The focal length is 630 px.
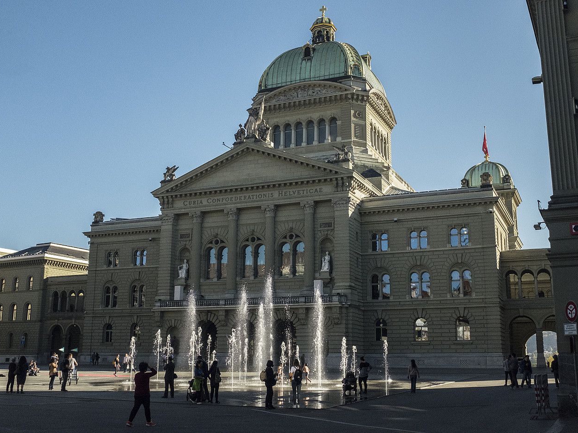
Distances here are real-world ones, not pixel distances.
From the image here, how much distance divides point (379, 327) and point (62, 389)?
3171 cm

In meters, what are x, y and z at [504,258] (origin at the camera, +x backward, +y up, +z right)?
(-55.66, -3.70, 19.04)

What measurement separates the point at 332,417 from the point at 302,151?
49.3 meters

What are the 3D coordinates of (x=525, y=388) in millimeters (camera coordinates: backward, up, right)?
(-32183, -8812, 12080)

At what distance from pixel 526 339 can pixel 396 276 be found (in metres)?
21.9

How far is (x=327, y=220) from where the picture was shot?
5490 centimetres

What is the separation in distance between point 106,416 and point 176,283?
128 ft

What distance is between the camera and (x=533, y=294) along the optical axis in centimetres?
5818

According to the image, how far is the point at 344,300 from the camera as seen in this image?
51.6 metres

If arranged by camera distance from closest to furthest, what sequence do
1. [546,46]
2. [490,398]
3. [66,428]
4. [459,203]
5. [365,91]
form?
[66,428] < [546,46] < [490,398] < [459,203] < [365,91]

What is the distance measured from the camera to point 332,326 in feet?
169

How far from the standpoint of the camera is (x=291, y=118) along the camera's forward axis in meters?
69.7

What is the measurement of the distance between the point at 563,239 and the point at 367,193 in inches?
1559

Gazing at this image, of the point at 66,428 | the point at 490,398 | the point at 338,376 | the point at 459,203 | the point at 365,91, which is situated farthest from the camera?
the point at 365,91

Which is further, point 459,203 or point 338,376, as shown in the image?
point 459,203

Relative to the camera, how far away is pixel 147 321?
63.8 metres

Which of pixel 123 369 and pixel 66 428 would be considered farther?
pixel 123 369

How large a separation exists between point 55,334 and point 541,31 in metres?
68.3

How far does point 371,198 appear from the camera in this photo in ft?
189

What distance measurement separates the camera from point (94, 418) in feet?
63.4

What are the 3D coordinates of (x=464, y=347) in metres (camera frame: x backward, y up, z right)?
(-52.21, -10.86, 14.54)

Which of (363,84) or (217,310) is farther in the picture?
(363,84)

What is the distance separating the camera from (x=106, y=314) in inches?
2606
